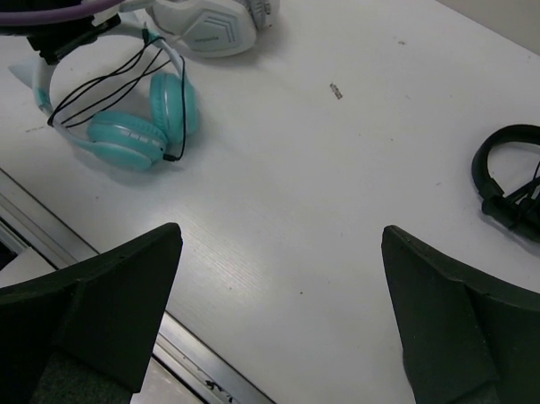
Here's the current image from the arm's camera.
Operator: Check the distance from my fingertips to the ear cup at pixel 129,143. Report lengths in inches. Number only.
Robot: 12.8
